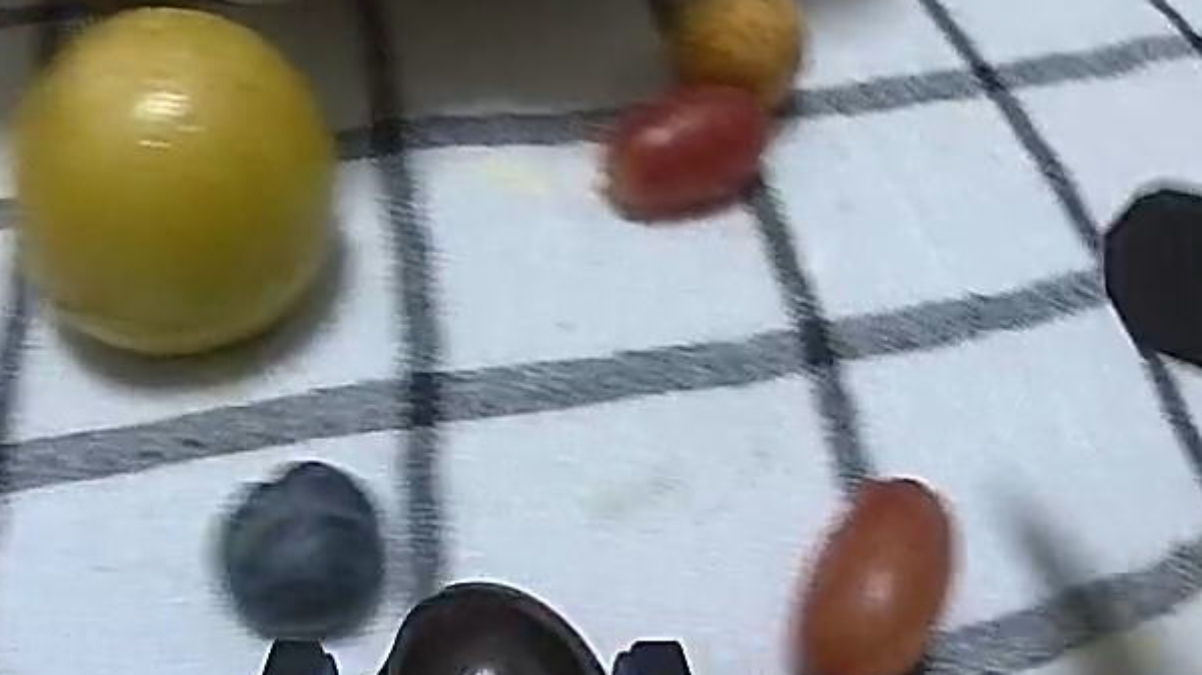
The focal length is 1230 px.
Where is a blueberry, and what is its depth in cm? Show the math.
Location: (303, 541)
Endpoints: (215, 550), (385, 550)
Span in the image = 385 - 215 = 170 px
Physical span ≈ 2.1 cm
Distance from the camera = focal length · physical span / span in the image = 1230 · 2.1 / 170 = 15.2 cm
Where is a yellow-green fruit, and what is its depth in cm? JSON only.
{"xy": [173, 181], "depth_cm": 15.3}
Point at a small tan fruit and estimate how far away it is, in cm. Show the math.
Location: (740, 31)
Endpoints: (674, 12), (802, 57)
Span in the image = √((802 - 674)² + (57 - 12)²) = 136 px
Physical span ≈ 2.3 cm
Distance from the camera = focal length · physical span / span in the image = 1230 · 2.3 / 136 = 20.8 cm
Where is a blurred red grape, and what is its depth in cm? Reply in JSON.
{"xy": [874, 581], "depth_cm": 14.1}
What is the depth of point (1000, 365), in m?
0.180
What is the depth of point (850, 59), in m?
0.225
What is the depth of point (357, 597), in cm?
15.0
